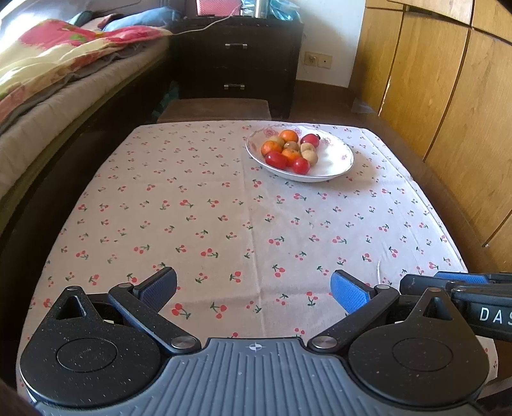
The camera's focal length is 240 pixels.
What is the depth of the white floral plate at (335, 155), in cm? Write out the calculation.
Physical span ~ 18.3 cm
Opposite edges: (245, 143), (353, 163)
Apparent span = sqrt((353 - 245)**2 + (163 - 143)**2) = 110 px
Distance = focal length * physical span / apparent span = 240 * 18.3 / 110 = 39.9 cm
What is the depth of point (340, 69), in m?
1.249
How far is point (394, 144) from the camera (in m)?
0.955
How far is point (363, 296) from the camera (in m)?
0.098
